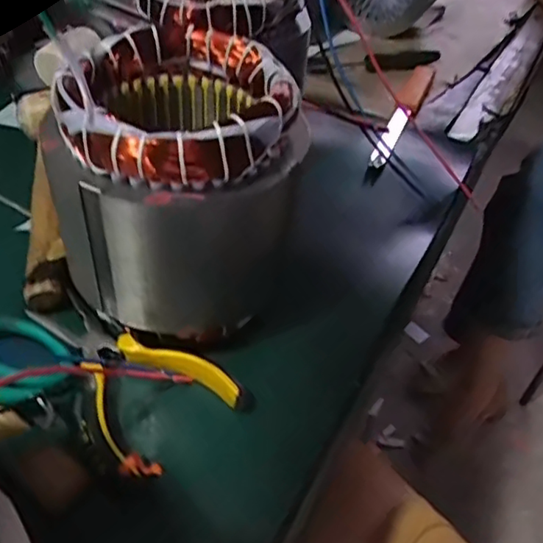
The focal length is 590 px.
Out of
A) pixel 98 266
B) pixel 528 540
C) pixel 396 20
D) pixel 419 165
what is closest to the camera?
pixel 98 266

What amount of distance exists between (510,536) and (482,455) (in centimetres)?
16.0

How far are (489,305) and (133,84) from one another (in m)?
1.180

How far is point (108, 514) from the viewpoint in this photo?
315mm

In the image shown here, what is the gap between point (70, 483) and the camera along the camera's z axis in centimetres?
32.0

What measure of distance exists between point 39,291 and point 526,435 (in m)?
1.365

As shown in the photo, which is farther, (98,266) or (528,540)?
(528,540)

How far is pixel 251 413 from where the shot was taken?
0.370m

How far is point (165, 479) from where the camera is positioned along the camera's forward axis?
0.328 m

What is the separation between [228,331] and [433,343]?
4.207 ft

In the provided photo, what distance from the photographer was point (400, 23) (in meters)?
0.866

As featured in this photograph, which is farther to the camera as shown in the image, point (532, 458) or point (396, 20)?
point (532, 458)

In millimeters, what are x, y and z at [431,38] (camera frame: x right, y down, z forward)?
(238, -347, 877)

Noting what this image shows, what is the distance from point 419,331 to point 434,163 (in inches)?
43.04

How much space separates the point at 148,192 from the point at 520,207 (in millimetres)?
944

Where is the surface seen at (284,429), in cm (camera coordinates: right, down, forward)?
(0.8, 9.7, 36.0)

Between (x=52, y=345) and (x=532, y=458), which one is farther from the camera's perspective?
(x=532, y=458)

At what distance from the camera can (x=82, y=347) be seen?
373 millimetres

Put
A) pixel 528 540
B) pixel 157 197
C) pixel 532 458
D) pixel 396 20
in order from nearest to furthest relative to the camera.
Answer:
pixel 157 197 → pixel 396 20 → pixel 528 540 → pixel 532 458

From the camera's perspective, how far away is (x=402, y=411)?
1.453 meters

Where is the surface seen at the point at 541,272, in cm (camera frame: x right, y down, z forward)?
(54.6, 0.2, 118.8)

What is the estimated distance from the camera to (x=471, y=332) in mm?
1361

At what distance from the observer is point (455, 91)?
76.8 cm
